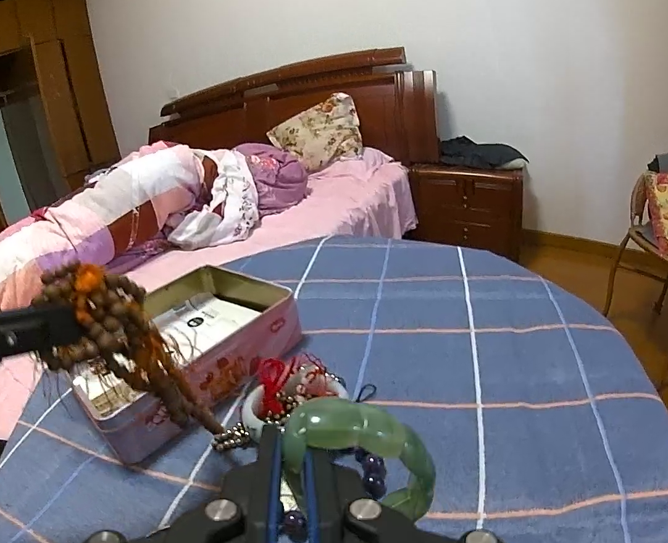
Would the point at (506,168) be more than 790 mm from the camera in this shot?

yep

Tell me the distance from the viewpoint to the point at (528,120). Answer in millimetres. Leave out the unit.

1660

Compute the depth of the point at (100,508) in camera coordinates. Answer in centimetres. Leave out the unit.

17.6

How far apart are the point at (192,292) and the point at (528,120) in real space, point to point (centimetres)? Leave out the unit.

190.0

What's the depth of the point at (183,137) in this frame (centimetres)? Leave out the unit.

235.3

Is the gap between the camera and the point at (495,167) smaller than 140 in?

yep

